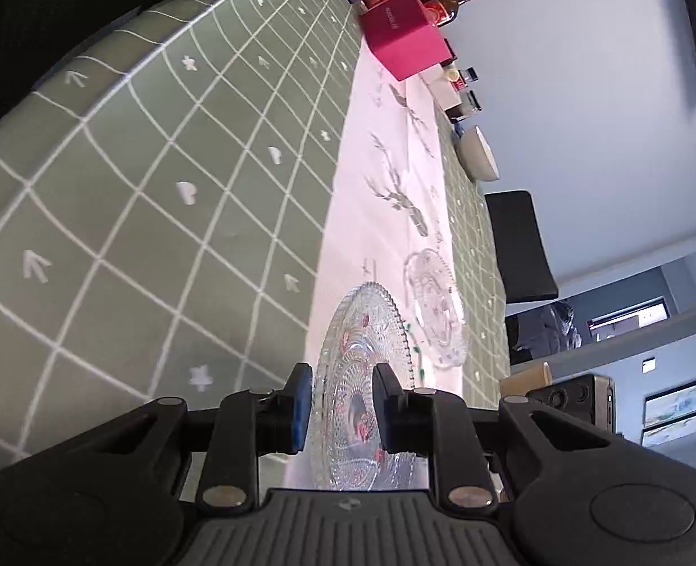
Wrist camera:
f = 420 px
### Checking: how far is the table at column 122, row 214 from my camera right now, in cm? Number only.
18.7

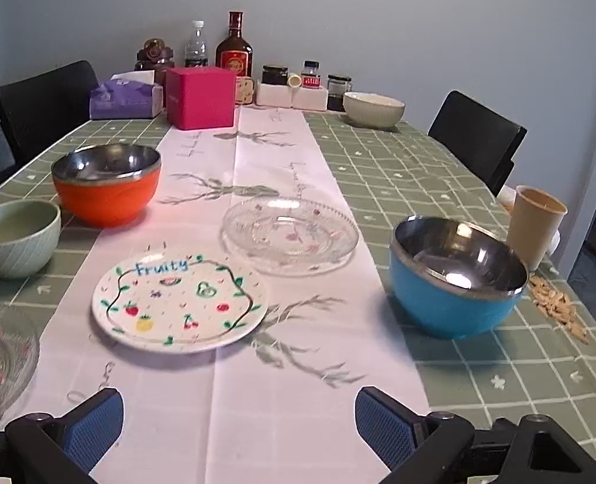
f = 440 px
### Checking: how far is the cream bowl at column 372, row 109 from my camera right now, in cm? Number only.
97.1

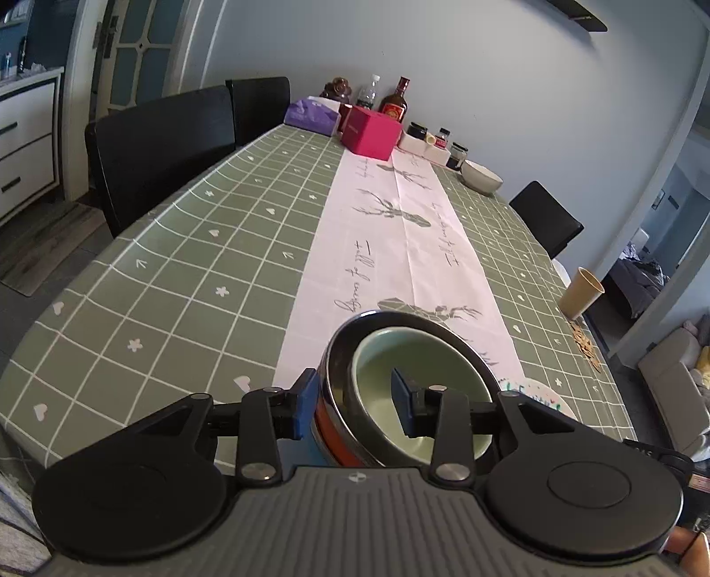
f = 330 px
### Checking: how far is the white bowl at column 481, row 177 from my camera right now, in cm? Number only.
98.1

